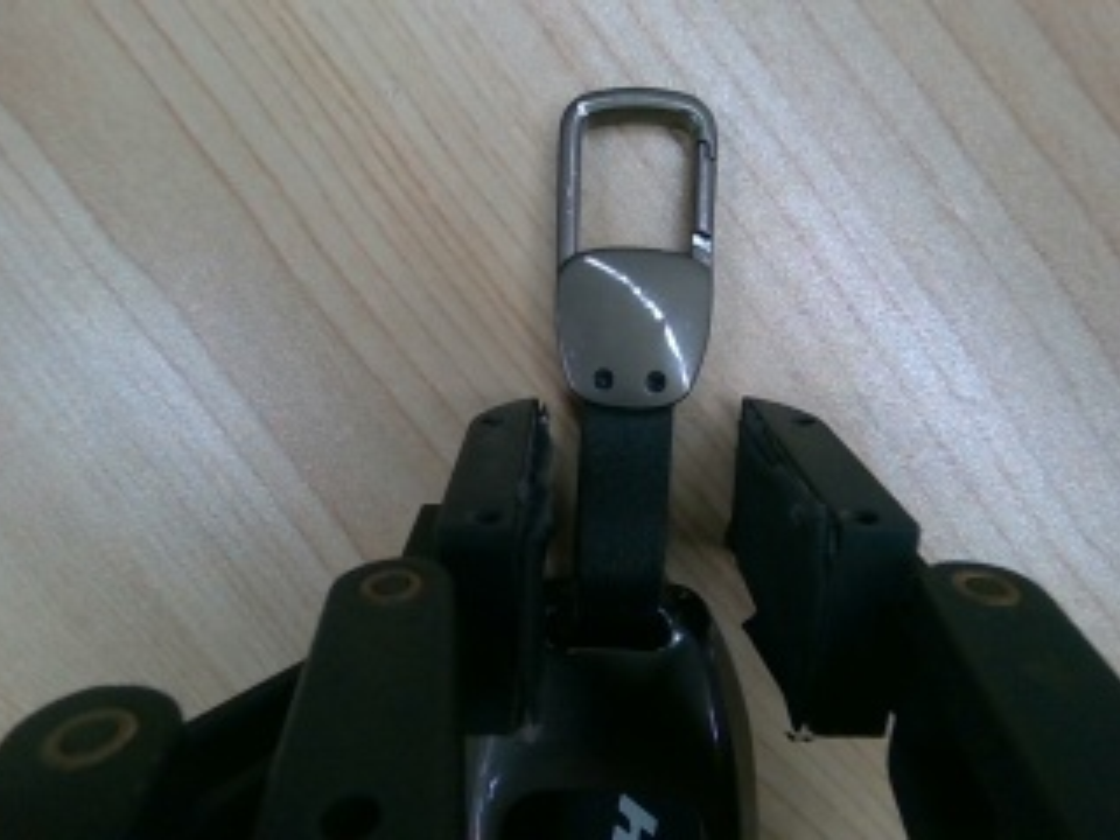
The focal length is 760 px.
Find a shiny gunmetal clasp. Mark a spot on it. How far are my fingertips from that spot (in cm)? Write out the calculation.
Where the fingertips would meet: pixel (636, 463), depth: about 11.2 cm
Shiny gunmetal clasp: pixel (631, 288), depth: about 9.8 cm
Ahead = object depth - fingertip depth = 9.8 - 11.2 = -1.4 cm
Right of the fingertips: about -0.2 cm
Down from the fingertips: about -2.3 cm
Distance = sqrt(ahead^2 + right^2 + down^2) = sqrt((-1.4)^2 + (-0.2)^2 + (-2.3)^2) = 2.7 cm
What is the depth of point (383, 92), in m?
0.11
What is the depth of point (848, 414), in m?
0.11
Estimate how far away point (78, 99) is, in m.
0.11
